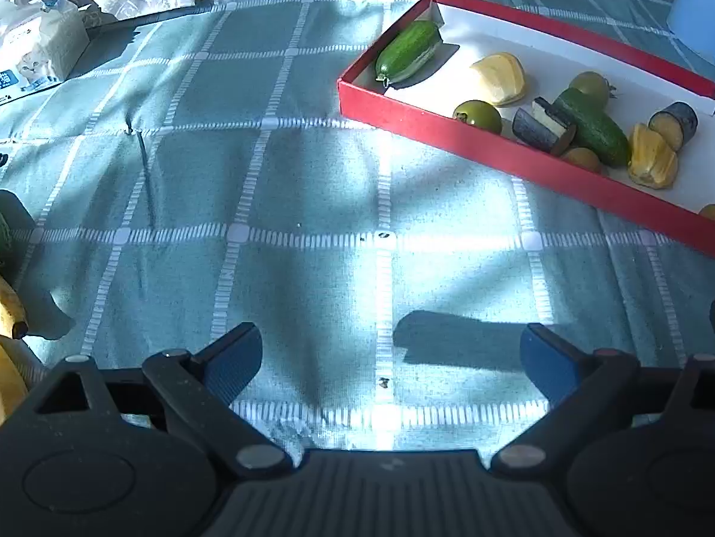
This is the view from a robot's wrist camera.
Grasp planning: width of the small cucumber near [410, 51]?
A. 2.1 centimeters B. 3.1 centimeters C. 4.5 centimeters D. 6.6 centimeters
B
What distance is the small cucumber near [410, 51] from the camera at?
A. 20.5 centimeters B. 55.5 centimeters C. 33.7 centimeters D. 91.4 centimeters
C
